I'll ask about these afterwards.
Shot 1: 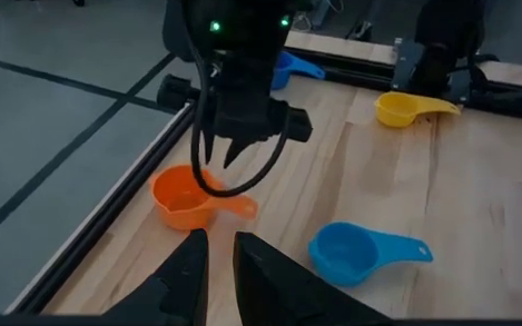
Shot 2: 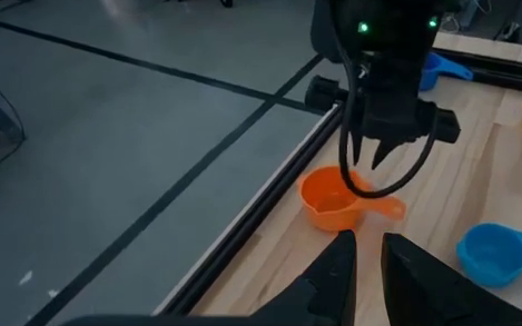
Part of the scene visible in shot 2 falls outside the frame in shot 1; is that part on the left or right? left
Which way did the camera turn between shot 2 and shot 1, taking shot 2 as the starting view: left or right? right
